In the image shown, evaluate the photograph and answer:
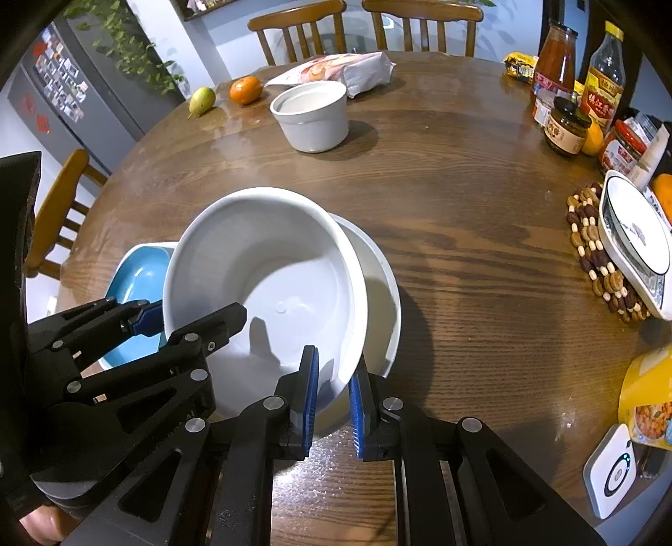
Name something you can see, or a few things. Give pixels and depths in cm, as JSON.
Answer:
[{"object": "wider white bowl", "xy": [380, 290], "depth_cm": 13.1}]

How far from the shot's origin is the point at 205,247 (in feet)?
0.454

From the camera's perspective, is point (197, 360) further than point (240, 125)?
No

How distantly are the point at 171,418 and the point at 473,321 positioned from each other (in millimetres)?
188

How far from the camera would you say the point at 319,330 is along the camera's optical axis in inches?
5.87

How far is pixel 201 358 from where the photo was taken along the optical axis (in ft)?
0.324

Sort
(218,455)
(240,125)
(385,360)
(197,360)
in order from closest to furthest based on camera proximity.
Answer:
(218,455) → (197,360) → (385,360) → (240,125)

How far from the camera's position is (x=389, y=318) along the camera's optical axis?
0.409ft

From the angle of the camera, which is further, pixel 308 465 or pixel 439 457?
pixel 308 465

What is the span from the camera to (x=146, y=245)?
224 mm

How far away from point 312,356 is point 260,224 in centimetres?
7.8

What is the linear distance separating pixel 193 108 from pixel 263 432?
0.599m

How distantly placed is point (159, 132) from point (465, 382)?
76.4 centimetres

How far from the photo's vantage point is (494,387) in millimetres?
147

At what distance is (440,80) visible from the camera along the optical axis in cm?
31.0

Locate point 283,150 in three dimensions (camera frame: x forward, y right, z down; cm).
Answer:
(28.4, -6.2, -16.9)

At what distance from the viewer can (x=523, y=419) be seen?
0.432ft

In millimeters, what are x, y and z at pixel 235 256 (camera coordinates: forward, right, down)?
(153, -61, -20)
